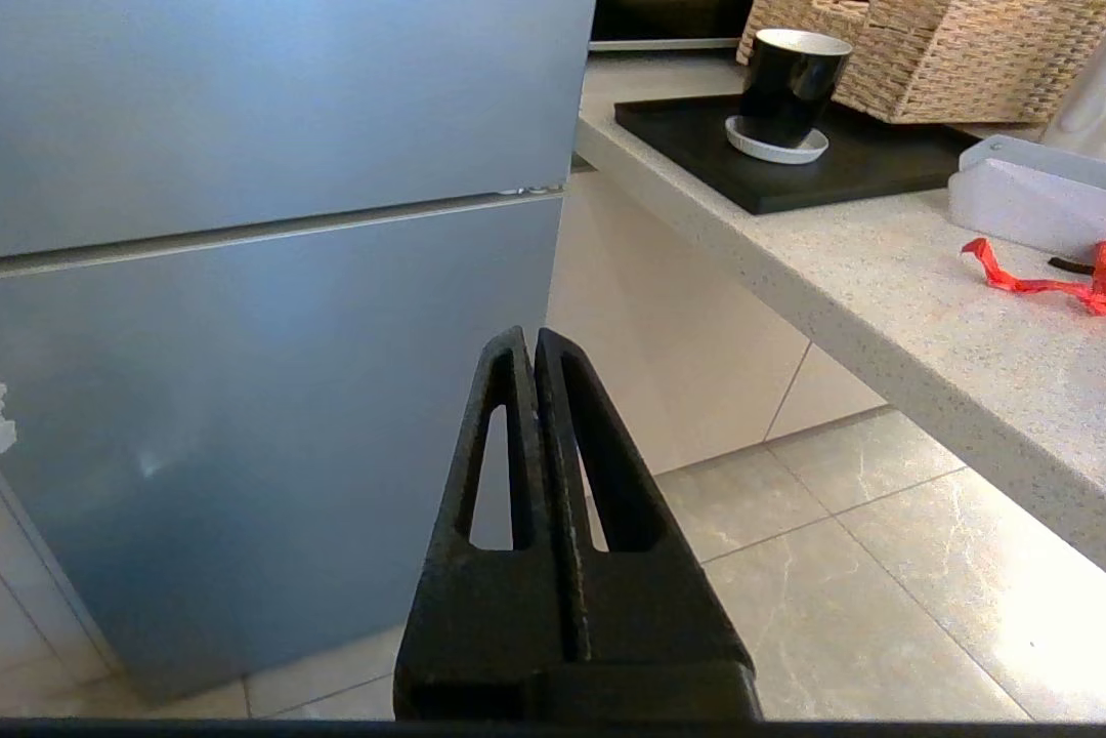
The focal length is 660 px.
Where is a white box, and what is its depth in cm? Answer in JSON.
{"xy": [1026, 194], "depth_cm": 52.3}
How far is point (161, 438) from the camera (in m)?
0.647
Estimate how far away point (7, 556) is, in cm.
74.9
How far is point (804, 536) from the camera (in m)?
1.283
